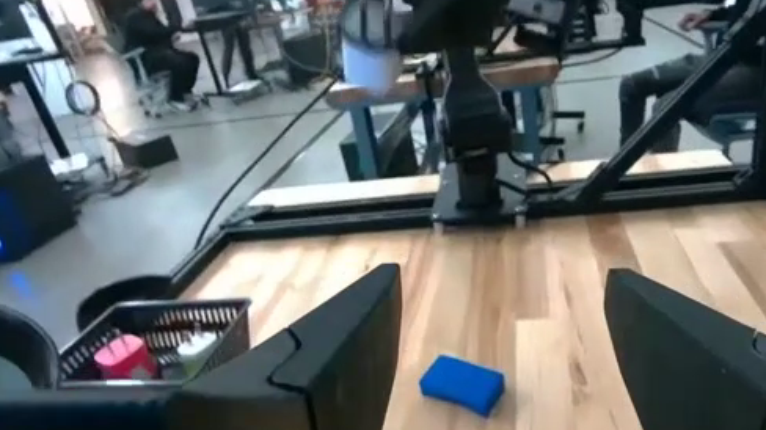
Operator: The blue block @ 460,383 width, in millimeters? Roughly is fine.
Robot: around 33 mm
Operator: How far off is the blue block @ 460,383 from whoever took this picture, in millimeters? Roughly is fine.
Robot: around 404 mm
Operator: What is the length of the blue block @ 460,383 at its widest or tallest, whichever is longer, in millimeters? Roughly is fine.
Robot: around 63 mm
